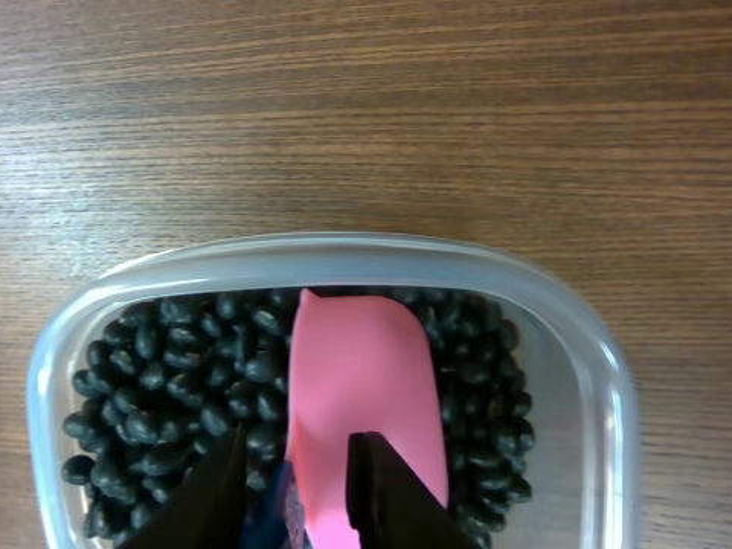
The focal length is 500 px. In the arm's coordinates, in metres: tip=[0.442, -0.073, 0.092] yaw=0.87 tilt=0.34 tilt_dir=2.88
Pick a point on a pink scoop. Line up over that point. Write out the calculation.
Pink scoop: pixel (362, 375)
Spot straight below the gripper: (319, 405)
Gap right in the image ~ 0.010 m
Gap up in the image ~ 0.006 m
Image right, in the arm's axes = (cos(yaw), sin(yaw)) = (cos(0.87), sin(0.87)) = (0.645, 0.764)
Image up, in the arm's axes = (-sin(yaw), cos(yaw)) = (-0.764, 0.645)
Move = gap right * image right + gap up * image up = 0.010 * (0.645, 0.764) + 0.006 * (-0.764, 0.645) = (0.002, 0.012) m
Target = tip + move = (0.442, -0.073) + (0.002, 0.012) = (0.444, -0.061) m
Length of the move = sqrt(0.002**2 + 0.012**2) = 0.012 m
Lined up to begin with (within 0.02 m)? 0.012 < 0.02, so yes
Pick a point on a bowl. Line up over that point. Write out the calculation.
Bowl: pixel (589, 397)
Spot straight below the gripper: (319, 405)
Gap right in the image ~ 0.064 m
Gap up in the image ~ 0.003 m
Image right, in the arm's axes = (cos(yaw), sin(yaw)) = (cos(0.87), sin(0.87)) = (0.645, 0.764)
Image up, in the arm's axes = (-sin(yaw), cos(yaw)) = (-0.764, 0.645)
Move = gap right * image right + gap up * image up = 0.064 * (0.645, 0.764) + 0.003 * (-0.764, 0.645) = (0.039, 0.051) m
Target = tip + move = (0.442, -0.073) + (0.039, 0.051) = (0.481, -0.022) m
Length of the move = sqrt(0.039**2 + 0.051**2) = 0.064 m
Lined up to begin with (within 0.02 m)? 0.064 >= 0.02, so no
